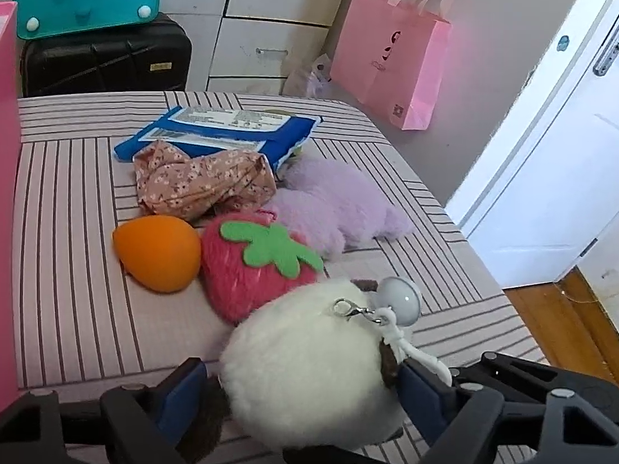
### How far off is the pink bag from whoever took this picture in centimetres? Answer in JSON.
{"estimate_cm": 83.1}

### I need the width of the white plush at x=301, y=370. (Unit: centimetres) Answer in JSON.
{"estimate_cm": 5.7}

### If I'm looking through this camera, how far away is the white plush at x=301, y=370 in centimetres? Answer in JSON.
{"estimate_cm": 14.3}

